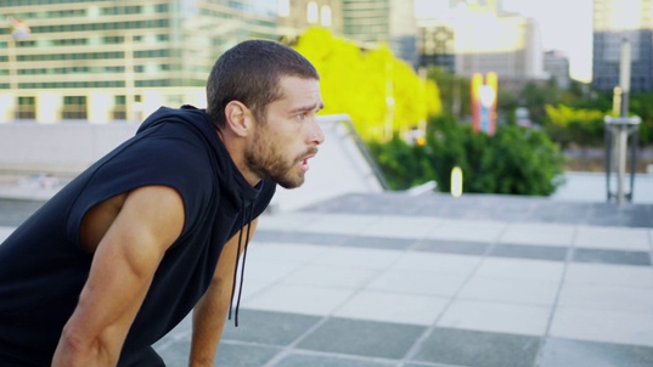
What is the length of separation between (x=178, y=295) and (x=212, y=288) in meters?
0.47

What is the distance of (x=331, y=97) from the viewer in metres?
51.0

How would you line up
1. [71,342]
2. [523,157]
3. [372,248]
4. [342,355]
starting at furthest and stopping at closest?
1. [523,157]
2. [372,248]
3. [342,355]
4. [71,342]

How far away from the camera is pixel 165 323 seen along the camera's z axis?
2106 mm

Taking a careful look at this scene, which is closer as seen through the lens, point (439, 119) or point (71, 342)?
point (71, 342)

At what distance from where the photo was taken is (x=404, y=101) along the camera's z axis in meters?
66.2

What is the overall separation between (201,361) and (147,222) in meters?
0.91

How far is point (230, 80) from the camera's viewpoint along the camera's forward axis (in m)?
1.96

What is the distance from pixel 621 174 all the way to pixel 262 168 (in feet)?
36.2

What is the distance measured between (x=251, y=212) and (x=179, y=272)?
32 cm

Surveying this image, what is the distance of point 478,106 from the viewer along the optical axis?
108ft

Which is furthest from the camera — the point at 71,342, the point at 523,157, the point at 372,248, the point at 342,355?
the point at 523,157

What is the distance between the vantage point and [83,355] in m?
1.75

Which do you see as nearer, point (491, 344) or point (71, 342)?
point (71, 342)

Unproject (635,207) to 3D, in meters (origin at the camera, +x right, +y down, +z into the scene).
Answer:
(4.48, 0.34, 11.64)

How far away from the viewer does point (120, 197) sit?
1726mm

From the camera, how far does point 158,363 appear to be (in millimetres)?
2380

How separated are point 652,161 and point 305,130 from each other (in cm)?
5994

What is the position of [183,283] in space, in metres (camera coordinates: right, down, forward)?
(-0.36, 0.25, 1.99)

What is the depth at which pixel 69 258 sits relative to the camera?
1885 millimetres

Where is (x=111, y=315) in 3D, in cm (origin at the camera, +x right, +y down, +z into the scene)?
(-47, 29, 173)

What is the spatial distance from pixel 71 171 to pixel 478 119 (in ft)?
72.1
